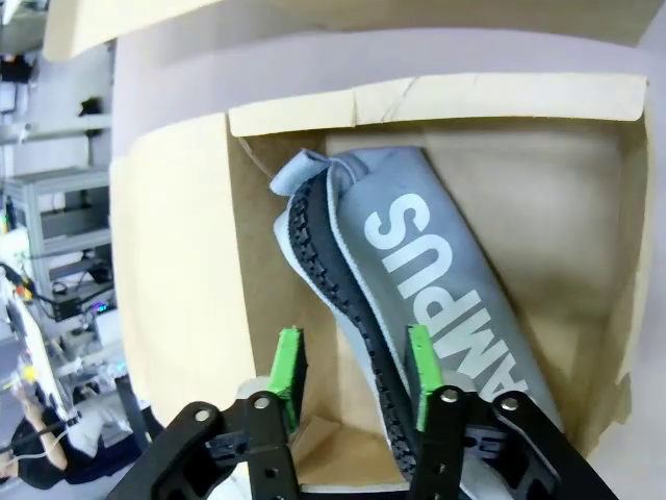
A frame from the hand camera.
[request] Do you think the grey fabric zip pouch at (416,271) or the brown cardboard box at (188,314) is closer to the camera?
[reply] grey fabric zip pouch
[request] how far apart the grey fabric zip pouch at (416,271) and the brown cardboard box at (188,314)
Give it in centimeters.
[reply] 14.5
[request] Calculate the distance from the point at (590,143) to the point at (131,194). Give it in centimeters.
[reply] 29.3
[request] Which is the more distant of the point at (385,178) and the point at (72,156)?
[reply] point at (72,156)
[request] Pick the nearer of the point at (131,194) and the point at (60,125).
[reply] point at (131,194)
